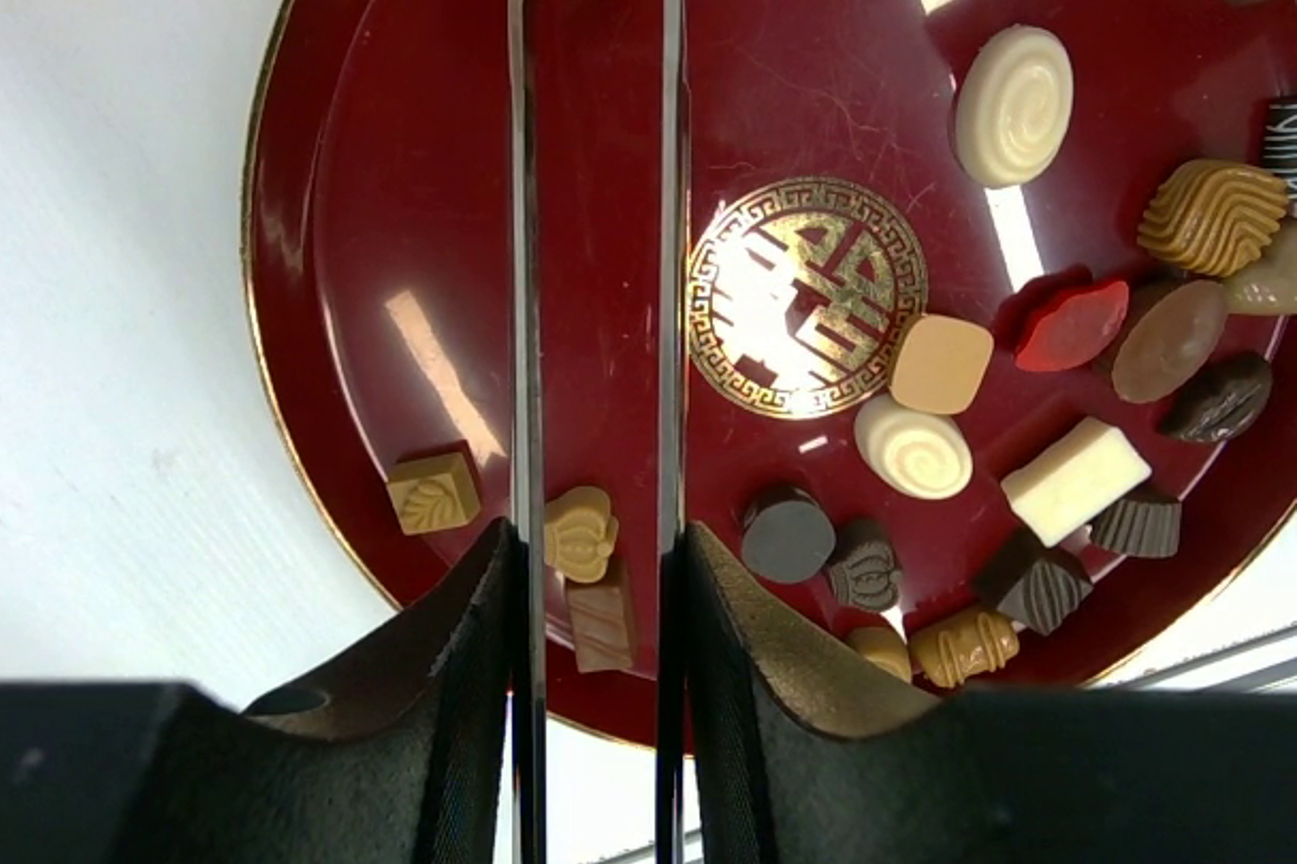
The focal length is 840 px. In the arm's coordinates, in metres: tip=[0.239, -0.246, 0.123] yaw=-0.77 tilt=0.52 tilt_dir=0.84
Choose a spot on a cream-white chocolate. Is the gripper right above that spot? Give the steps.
Cream-white chocolate: at (1091, 470)
Spot straight below the gripper: (608, 380)
Error right in the image: about 0.140 m
Error up in the image: about -0.021 m
Image right, in the arm's axes = (cos(yaw), sin(yaw)) = (cos(-0.77), sin(-0.77)) = (0.718, -0.696)
Image up, in the arm's axes = (-sin(yaw), cos(yaw)) = (0.696, 0.718)
Move = error right * image right + error up * image up = 0.140 * (0.718, -0.696) + (-0.021) * (0.696, 0.718) = (0.086, -0.113) m
New position = tip + move = (0.239, -0.246) + (0.086, -0.113) = (0.325, -0.359) m
Distance to move = sqrt(0.086^2 + (-0.113)^2) = 0.142 m
Lined up (within 0.02 m)? 0.142 >= 0.02, so no
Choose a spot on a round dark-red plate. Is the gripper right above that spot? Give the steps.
Round dark-red plate: at (835, 39)
Spot straight below the gripper: (608, 380)
Error right in the image: about 0.057 m
Error up in the image: about 0.093 m
Image right, in the arm's axes = (cos(yaw), sin(yaw)) = (cos(-0.77), sin(-0.77)) = (0.718, -0.696)
Image up, in the arm's axes = (-sin(yaw), cos(yaw)) = (0.696, 0.718)
Move = error right * image right + error up * image up = 0.057 * (0.718, -0.696) + 0.093 * (0.696, 0.718) = (0.106, 0.027) m
New position = tip + move = (0.239, -0.246) + (0.106, 0.027) = (0.345, -0.219) m
Distance to move = sqrt(0.106^2 + 0.027^2) = 0.109 m
Lined up (within 0.02 m)? 0.109 >= 0.02, so no
